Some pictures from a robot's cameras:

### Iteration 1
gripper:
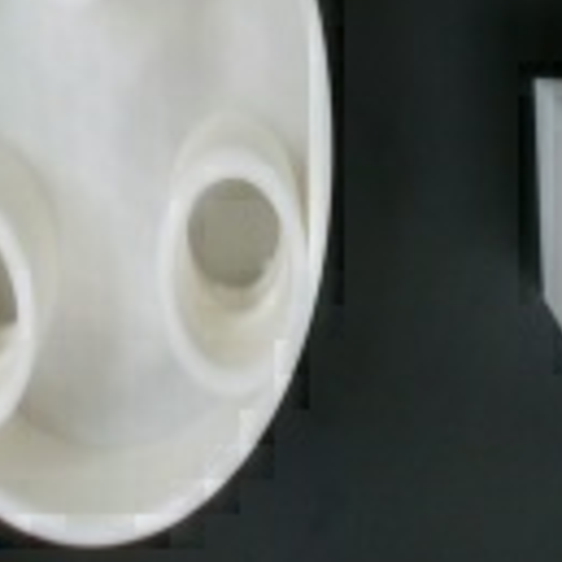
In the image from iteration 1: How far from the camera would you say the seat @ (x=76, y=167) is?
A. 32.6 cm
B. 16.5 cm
B. 16.5 cm
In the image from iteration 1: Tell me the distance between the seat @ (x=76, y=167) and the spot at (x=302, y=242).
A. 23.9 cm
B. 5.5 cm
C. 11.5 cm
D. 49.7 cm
B. 5.5 cm

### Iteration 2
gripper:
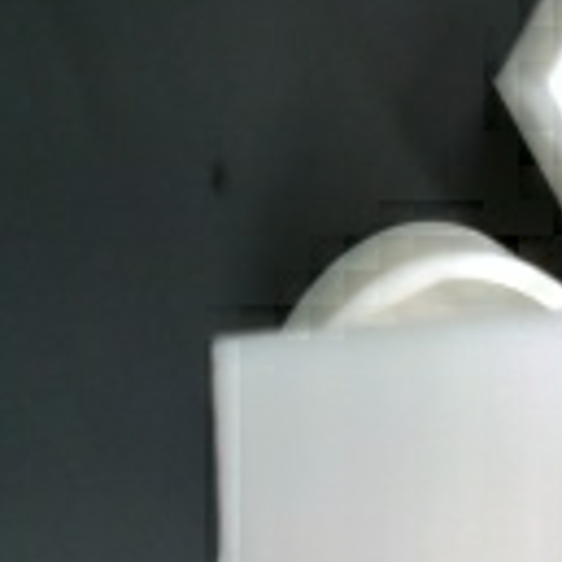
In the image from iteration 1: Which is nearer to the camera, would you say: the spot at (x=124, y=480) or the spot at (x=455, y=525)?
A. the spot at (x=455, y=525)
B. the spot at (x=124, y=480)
B. the spot at (x=124, y=480)
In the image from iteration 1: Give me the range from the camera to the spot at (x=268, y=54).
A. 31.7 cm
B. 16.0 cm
B. 16.0 cm

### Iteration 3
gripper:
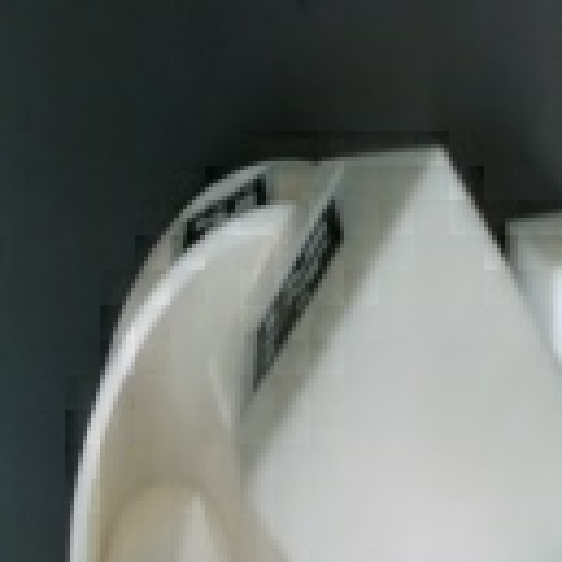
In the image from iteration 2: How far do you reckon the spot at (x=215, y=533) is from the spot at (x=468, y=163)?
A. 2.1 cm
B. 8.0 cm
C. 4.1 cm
B. 8.0 cm

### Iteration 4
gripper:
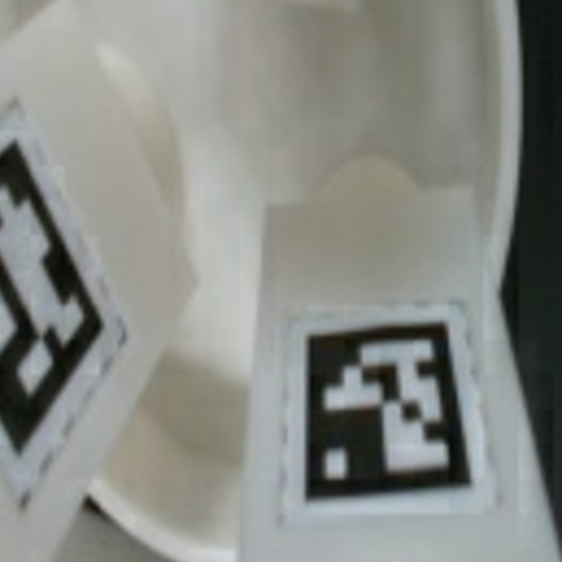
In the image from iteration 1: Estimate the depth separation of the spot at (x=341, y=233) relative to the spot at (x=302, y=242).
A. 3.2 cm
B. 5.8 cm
A. 3.2 cm
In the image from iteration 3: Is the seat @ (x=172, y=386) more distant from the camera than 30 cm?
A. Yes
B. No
B. No
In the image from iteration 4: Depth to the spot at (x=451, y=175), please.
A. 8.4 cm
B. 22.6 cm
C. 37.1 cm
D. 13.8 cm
D. 13.8 cm
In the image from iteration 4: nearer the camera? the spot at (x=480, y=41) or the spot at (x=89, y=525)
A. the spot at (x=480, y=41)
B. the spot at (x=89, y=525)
A. the spot at (x=480, y=41)
